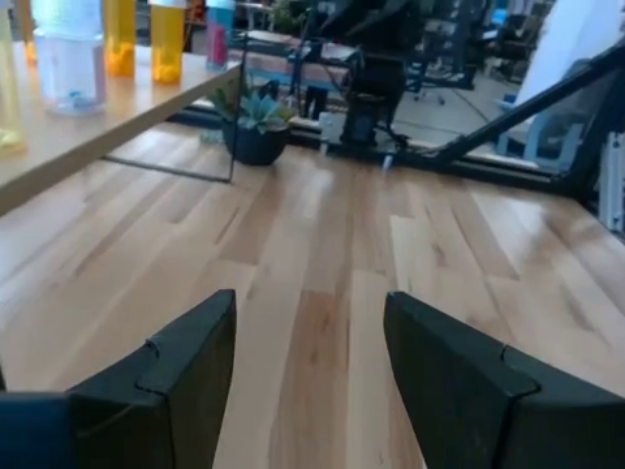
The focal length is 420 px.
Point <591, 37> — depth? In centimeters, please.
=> About 238.2 cm from the camera.
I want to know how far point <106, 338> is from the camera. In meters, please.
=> Its depth is about 0.277 m.
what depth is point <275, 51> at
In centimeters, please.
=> The camera is 176.8 cm from point <275, 51>.
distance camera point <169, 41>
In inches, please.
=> About 12.2 in from the camera.
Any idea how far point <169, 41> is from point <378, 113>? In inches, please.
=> About 17.4 in, straight-line.
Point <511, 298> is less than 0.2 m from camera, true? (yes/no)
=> no
